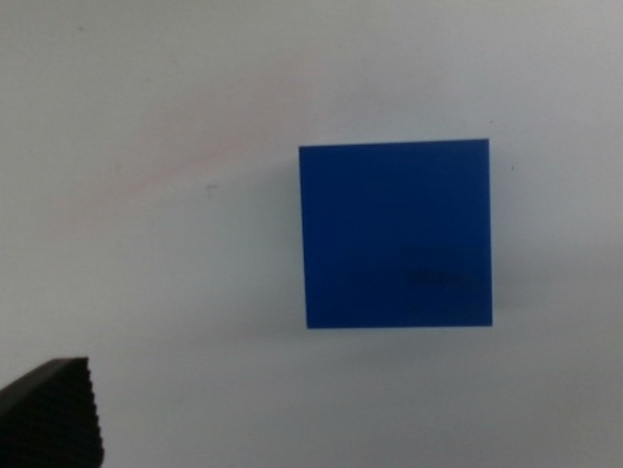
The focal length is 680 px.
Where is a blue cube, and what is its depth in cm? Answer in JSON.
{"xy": [395, 197], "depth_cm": 16.8}
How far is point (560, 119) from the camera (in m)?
0.212
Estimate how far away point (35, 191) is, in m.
0.230
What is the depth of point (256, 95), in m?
0.220
